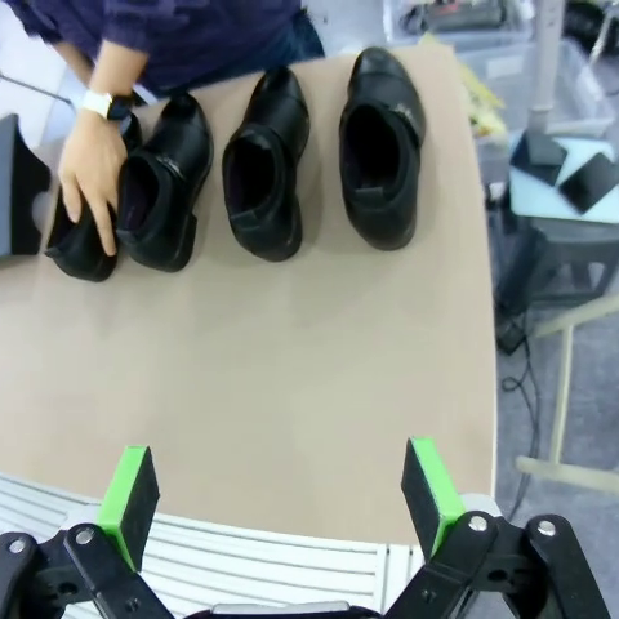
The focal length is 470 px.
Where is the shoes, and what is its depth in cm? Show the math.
Position in the image: (266, 172)
Opposite edges: (222, 160), (297, 165)
Size in pixels = √((297 − 222)² + (165 − 160)²) = 75 px
Actual size ≈ 8.1 cm
Distance = focal length × actual size / size in pixels = 470 × 8.1 / 75 = 50.8 cm
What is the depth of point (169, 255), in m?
0.548
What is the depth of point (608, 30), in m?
1.118
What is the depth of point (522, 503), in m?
1.106
